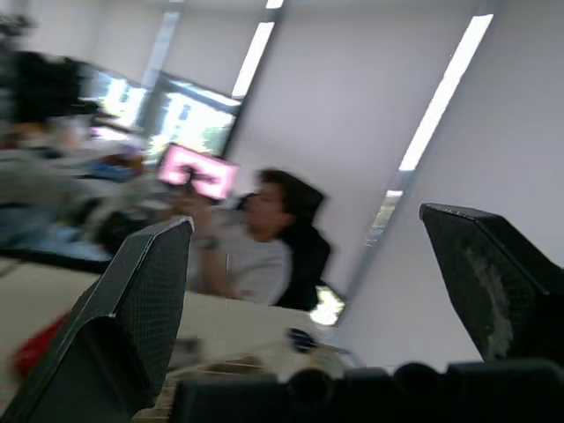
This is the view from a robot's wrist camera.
<question>How much more depth does the surface at (287, 259) have than the surface at (141, 242)?</question>
<answer>Roughly 96.2 cm</answer>
<question>What's the range from the camera to the surface at (528, 266)?</question>
<answer>Roughly 6.3 cm</answer>
<question>Distance of the surface at (524, 267) from the lens?</question>
<answer>Roughly 6.3 cm</answer>
<question>In the actual world, the surface at (100, 293) is how far from the surface at (512, 356)?</question>
<answer>Roughly 7.9 cm</answer>
<question>Is the surface at (125, 297) less than 10 cm out from the lens? Reply YES or NO.</question>
<answer>YES</answer>
